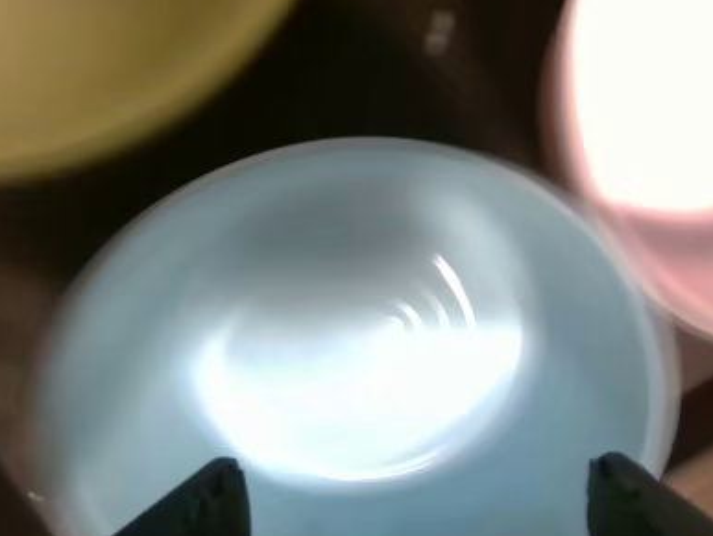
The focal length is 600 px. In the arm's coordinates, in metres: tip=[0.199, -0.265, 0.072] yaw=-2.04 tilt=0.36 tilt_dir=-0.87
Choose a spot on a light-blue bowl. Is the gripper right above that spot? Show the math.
Light-blue bowl: pixel (362, 322)
Going straight down, the gripper lands at: (370, 371)
Gap right in the picture ≈ -0.002 m
Gap up in the picture ≈ 0.013 m
Picture right, in the arm's axes = (cos(yaw), sin(yaw)) = (cos(-2.04), sin(-2.04)) = (-0.452, -0.892)
Picture up, in the arm's axes = (-sin(yaw), cos(yaw)) = (0.892, -0.452)
Move = gap right × picture right + gap up × picture up = -0.002 × (-0.452, -0.892) + 0.013 × (0.892, -0.452) = (0.013, -0.004) m
Goal = tip + move = (0.199, -0.265) + (0.013, -0.004) = (0.212, -0.269) m
Length of the move = √(0.013² + (-0.004)²) = 0.014 m
Lined up (within 0.02 m)? 0.014 < 0.02, so yes
